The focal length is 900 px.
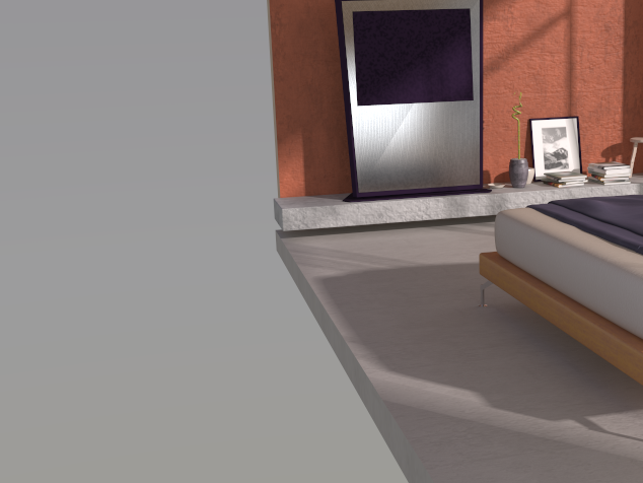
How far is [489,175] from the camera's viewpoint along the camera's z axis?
7.85 metres

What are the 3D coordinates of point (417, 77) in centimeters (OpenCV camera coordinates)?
(77, -131, 714)

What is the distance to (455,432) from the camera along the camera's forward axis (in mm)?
3402

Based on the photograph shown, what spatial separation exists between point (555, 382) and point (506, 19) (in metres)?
4.55

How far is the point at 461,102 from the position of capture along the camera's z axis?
7227mm

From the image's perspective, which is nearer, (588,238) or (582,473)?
(582,473)

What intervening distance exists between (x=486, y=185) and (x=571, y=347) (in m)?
3.63

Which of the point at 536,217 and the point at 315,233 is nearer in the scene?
the point at 536,217

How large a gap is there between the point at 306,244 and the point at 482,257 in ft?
7.47

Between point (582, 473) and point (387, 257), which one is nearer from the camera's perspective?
point (582, 473)

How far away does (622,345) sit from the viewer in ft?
11.1

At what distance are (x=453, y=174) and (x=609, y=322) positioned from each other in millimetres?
3764

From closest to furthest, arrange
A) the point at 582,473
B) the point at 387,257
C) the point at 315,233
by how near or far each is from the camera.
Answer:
the point at 582,473 < the point at 387,257 < the point at 315,233

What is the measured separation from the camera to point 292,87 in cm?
743

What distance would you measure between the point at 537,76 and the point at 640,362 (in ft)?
16.1

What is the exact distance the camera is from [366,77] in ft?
23.2

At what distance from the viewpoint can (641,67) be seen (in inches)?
310

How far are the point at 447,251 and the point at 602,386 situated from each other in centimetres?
280

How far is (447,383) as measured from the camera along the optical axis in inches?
154

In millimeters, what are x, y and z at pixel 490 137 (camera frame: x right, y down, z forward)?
(1478, -909, 7782)

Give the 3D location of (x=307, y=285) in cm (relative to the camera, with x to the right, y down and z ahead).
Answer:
(-9, 28, 584)

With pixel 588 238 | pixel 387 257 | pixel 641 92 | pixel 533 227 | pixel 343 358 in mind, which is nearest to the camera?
pixel 588 238

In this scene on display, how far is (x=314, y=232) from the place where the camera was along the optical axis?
7429mm
